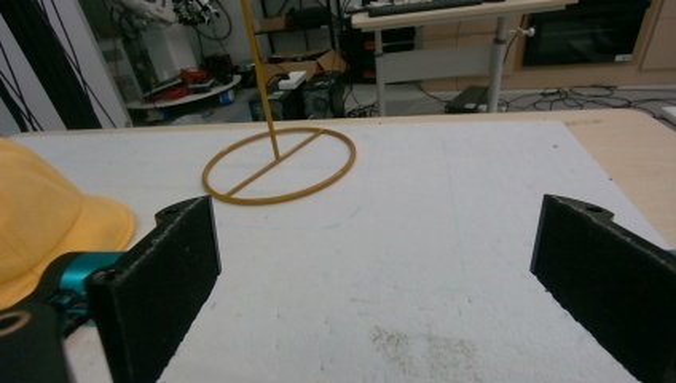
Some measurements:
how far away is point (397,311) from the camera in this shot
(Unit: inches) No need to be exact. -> The camera is 7 in from point (397,311).
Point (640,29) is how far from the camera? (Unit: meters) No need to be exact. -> 2.00 m.
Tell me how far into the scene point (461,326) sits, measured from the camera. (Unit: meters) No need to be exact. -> The depth is 0.18 m.
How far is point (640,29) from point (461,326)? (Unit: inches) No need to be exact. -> They're about 106 in apart.
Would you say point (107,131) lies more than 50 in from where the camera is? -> Nope
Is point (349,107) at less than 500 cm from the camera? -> Yep
